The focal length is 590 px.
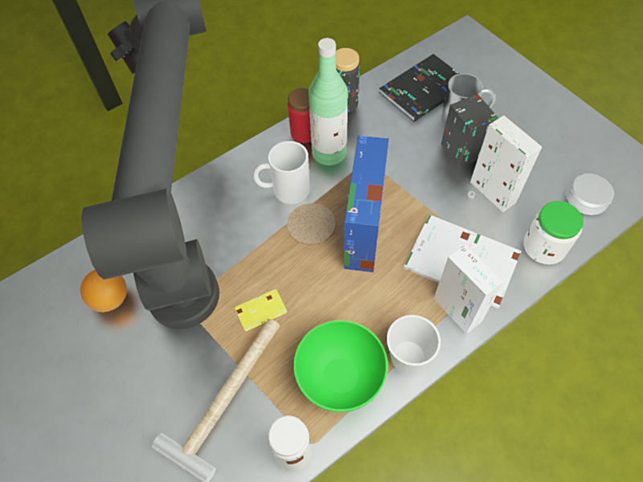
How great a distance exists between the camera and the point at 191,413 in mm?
1022

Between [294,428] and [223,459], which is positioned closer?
[294,428]

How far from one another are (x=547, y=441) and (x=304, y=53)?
1833 mm

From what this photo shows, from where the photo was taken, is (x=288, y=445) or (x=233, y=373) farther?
(x=233, y=373)

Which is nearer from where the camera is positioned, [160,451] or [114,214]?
[114,214]

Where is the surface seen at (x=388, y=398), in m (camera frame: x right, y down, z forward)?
(0.117, 0.275, 1.026)

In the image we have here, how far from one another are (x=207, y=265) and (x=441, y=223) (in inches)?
18.76

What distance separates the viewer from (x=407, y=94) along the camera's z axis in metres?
1.37

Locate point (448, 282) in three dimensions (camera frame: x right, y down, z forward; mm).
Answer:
(221, 72, 1022)

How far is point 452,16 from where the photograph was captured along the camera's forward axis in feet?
8.91

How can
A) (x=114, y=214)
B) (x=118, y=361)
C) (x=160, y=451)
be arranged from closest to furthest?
1. (x=114, y=214)
2. (x=160, y=451)
3. (x=118, y=361)

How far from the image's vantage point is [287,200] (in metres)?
1.23

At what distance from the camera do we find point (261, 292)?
1133 mm

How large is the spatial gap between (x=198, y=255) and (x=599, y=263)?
62.03 inches

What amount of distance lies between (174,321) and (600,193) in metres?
0.88

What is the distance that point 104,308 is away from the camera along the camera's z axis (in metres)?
1.08

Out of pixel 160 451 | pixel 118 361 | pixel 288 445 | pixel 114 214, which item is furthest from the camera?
pixel 118 361

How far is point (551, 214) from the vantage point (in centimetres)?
108.2

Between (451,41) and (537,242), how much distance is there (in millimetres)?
626

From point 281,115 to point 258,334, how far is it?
5.030 feet

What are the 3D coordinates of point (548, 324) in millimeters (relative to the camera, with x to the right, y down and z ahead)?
(749, 277, 1942)

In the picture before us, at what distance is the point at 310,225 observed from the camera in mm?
1202

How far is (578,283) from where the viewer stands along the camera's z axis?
79.37 inches
